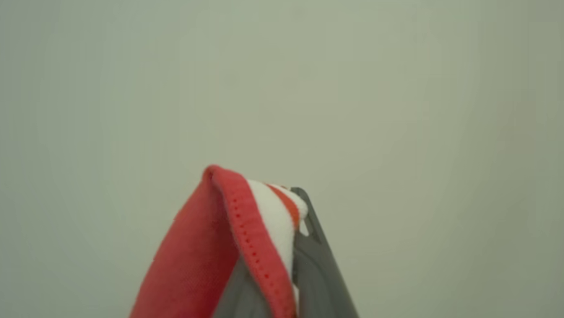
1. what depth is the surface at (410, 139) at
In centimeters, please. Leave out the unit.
46.6
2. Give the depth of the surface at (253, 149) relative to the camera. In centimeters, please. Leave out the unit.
43.3
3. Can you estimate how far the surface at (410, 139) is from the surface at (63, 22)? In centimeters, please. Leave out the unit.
48.6
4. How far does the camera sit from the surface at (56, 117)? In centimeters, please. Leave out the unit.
38.5
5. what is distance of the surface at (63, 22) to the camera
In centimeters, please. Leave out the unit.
37.2
